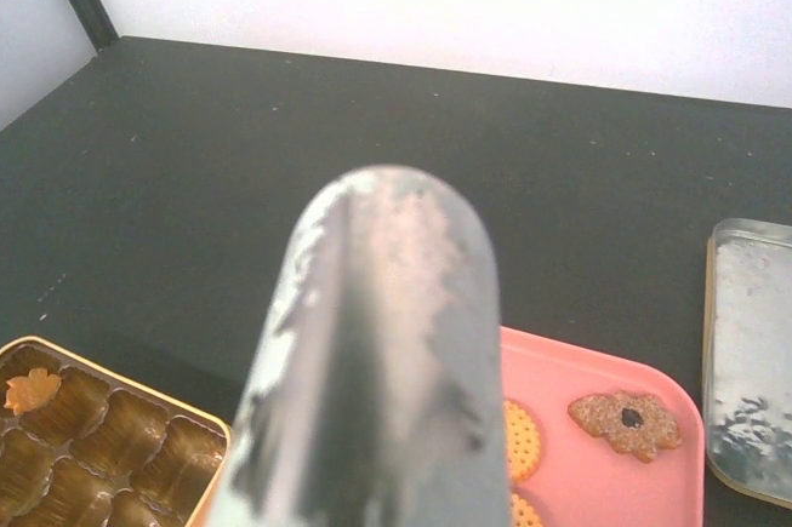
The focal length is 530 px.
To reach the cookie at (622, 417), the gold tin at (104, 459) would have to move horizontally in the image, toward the right.
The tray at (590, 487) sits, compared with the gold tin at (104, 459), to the right in the photo.
